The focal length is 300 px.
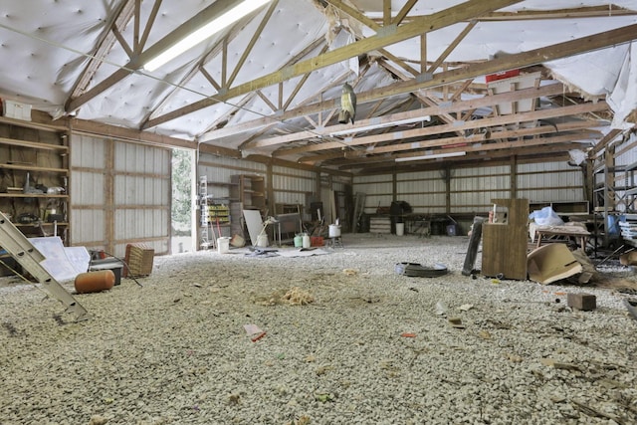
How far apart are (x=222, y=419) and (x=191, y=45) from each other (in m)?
3.94

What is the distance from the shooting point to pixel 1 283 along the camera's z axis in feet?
15.5

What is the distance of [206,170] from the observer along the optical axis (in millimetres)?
9211

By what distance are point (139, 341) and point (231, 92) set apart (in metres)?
4.09

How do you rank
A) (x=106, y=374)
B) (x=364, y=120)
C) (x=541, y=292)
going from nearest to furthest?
(x=106, y=374), (x=541, y=292), (x=364, y=120)

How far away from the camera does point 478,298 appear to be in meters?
3.60

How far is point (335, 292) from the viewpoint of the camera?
3.96m

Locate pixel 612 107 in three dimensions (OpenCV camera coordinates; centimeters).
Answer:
(485, -173, 502)

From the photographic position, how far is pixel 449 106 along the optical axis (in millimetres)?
6223

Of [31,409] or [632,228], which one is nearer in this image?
[31,409]

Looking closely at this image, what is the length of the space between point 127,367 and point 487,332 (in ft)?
9.05

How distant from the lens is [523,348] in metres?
2.26

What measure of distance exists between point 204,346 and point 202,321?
1.96 ft

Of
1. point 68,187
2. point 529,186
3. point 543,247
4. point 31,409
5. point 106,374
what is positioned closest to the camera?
point 31,409

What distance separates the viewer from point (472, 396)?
5.52ft

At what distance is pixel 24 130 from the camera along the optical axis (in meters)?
5.64

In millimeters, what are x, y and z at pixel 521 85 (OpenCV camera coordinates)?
(3846, -2419, 5770)

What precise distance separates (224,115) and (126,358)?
6.58 metres

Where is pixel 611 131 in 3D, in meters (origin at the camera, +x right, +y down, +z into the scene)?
(7.38, -2.03, 7.65)

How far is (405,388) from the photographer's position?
5.79 ft

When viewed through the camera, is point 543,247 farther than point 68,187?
No

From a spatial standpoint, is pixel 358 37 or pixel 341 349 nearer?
pixel 341 349

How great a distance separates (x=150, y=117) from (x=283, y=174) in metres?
5.73
